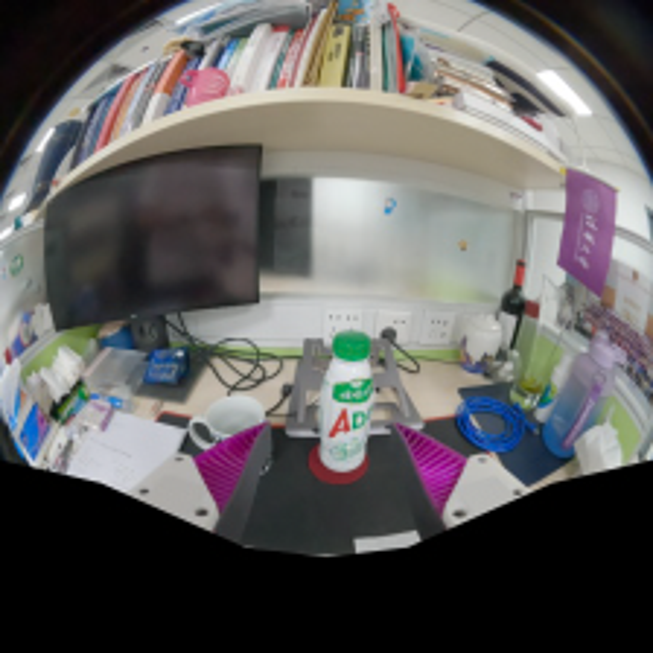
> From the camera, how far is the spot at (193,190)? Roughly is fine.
roughly 37 cm
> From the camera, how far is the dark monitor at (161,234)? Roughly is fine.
roughly 38 cm
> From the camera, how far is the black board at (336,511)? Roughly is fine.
roughly 26 cm
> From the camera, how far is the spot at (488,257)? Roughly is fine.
roughly 55 cm
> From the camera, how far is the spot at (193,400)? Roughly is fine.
roughly 44 cm
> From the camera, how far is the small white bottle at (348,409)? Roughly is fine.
roughly 26 cm
